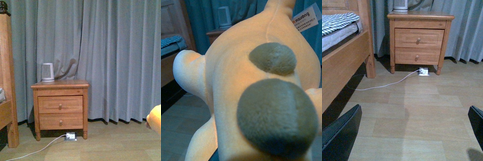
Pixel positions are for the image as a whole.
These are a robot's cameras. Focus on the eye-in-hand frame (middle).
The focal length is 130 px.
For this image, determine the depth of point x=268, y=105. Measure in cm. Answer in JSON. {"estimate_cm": 8.4}
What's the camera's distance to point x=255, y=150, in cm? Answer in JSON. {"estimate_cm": 8.4}
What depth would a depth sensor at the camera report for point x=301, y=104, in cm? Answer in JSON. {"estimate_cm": 8.8}
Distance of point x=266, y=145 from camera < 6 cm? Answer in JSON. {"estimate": false}
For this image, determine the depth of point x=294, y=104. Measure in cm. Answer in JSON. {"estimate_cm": 8.5}
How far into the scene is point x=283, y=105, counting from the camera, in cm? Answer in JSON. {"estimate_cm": 8.2}
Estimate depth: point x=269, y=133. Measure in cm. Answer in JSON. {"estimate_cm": 7.9}
